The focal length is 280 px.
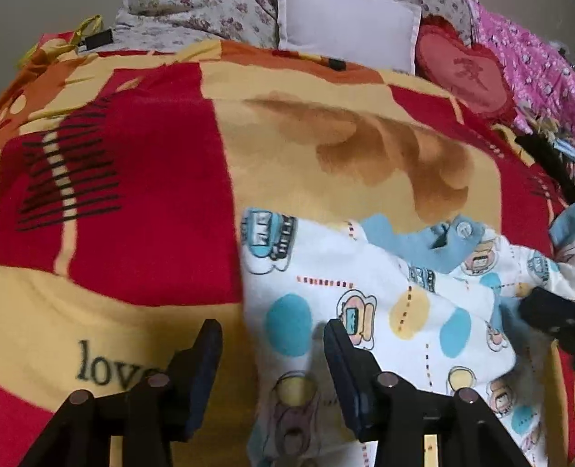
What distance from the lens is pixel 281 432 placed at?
0.323 ft

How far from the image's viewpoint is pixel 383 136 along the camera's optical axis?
0.180 metres

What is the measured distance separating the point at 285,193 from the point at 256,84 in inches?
6.32

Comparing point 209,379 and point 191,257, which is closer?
point 209,379

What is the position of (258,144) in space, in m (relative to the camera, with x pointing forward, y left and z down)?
(0.170, 0.018, -0.057)

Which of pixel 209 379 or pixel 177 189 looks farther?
pixel 177 189

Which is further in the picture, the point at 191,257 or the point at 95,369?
the point at 191,257

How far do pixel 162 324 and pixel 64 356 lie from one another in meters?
0.068

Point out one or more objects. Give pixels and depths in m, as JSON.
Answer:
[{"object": "small white baby garment", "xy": [389, 311], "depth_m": 0.137}, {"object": "white pillow", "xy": [344, 22], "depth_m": 0.500}, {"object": "red heart cushion", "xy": [466, 71], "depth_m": 0.582}]

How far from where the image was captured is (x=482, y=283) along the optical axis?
0.611ft

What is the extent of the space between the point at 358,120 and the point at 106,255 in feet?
0.625

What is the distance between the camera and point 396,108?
1.032 ft

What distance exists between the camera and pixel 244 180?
17.5 cm

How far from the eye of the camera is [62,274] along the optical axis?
0.136 meters

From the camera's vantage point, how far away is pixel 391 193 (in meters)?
0.193

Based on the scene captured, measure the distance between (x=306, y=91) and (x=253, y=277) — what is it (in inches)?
9.47

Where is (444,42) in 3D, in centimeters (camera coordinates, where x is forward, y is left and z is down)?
(59.4, -47.7, -58.4)

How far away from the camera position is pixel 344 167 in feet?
0.600
